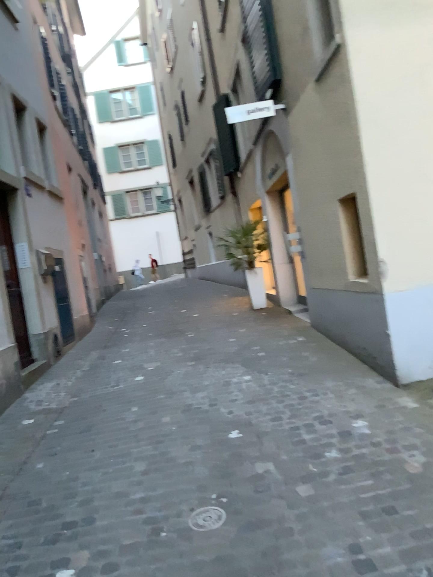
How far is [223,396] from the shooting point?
4.01 meters

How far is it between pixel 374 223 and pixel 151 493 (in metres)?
2.46

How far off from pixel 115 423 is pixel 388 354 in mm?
2194

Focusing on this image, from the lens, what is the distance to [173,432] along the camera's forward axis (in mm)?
3426

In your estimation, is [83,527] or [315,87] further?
[315,87]

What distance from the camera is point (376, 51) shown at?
363 centimetres

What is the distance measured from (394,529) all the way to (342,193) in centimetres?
271

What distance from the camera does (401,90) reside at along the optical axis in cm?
365

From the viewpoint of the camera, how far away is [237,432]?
10.7 ft

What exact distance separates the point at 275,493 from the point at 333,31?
3.42 meters

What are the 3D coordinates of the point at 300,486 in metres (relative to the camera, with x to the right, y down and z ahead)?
(0.44, 1.07, 2.49)

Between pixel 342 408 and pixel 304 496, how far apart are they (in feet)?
3.59

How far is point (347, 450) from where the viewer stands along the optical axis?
2.78 metres

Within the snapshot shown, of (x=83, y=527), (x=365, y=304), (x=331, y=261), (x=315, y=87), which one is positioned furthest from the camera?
(x=331, y=261)

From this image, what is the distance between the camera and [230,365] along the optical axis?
492 centimetres

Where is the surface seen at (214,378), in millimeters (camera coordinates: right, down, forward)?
(-12, 921, 4555)

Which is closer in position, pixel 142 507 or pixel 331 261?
pixel 142 507

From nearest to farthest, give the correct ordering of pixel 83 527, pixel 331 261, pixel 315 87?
pixel 83 527
pixel 315 87
pixel 331 261

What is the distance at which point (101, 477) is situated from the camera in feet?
9.56

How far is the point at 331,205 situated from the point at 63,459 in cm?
304

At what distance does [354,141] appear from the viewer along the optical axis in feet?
11.9

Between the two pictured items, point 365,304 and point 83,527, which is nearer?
point 83,527

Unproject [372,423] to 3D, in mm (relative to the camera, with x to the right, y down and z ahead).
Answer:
(1004, 908, 3062)
